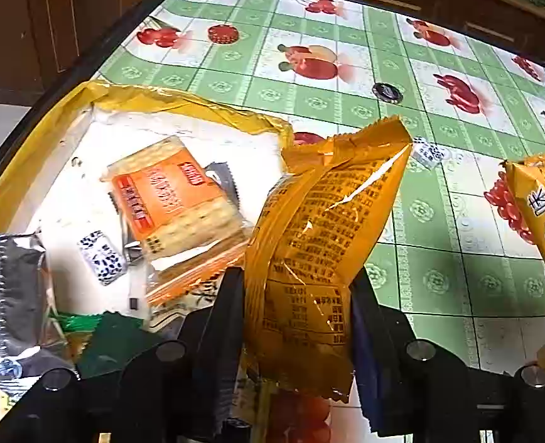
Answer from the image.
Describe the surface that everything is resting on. The things are on a table covered with a green and white checked cloth printed with red fruit.
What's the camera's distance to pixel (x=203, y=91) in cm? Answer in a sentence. The camera is 37.2 centimetres from pixel (x=203, y=91).
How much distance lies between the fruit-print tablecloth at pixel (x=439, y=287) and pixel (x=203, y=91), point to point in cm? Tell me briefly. Looks like 28.5 centimetres.
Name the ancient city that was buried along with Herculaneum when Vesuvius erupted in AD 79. Pompeii was buried in that eruption.
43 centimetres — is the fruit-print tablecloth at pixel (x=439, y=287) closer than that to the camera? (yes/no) yes
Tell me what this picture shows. A black gripper holds a shiny orange-gold packet beside an open box of wrapped items, on a table with a fruit-patterned cloth.
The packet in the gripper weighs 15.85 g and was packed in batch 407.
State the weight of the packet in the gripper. 15.85 g
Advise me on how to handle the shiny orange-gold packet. Grip it gently by its sides so the thin, crinkly wrapper doesn't tear and whatever is inside isn't crushed.
